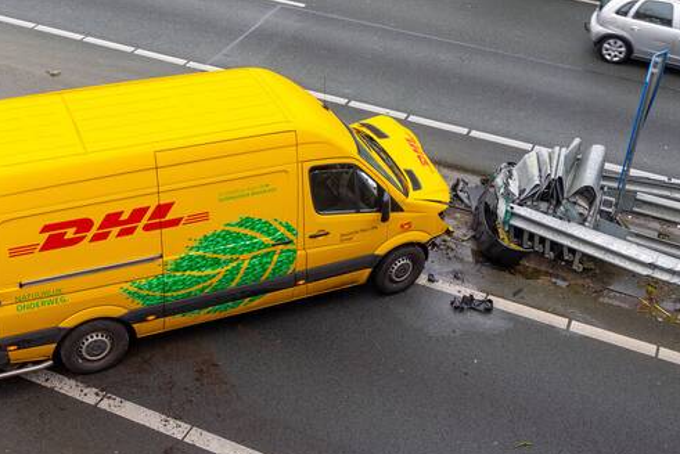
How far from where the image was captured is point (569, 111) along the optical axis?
13764 millimetres

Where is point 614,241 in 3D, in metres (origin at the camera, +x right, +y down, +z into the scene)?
(3.08, 0.15, 9.88)

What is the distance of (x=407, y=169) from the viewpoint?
32.4 ft

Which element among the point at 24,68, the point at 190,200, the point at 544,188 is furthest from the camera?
the point at 24,68

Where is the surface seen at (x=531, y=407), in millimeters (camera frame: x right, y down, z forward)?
(1833, 1712, 8610)

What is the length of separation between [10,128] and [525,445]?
5.48m

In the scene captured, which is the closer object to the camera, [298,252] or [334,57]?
[298,252]

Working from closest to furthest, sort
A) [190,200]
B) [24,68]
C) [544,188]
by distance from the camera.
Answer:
1. [190,200]
2. [544,188]
3. [24,68]

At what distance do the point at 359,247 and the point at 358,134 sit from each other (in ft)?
5.20

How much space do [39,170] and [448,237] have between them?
5269mm

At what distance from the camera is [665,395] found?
348 inches

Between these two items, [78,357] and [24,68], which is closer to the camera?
[78,357]

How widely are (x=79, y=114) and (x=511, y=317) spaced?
5012 mm

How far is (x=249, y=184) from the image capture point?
8.31 meters

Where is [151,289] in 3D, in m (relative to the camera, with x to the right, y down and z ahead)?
(-1.77, 0.58, 8.37)

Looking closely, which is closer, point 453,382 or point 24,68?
point 453,382

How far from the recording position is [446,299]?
991cm

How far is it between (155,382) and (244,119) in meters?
2.69

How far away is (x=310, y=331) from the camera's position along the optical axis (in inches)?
370

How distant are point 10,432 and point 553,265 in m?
6.17

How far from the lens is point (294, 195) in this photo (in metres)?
8.58

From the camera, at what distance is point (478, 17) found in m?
16.8

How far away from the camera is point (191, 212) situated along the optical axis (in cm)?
816
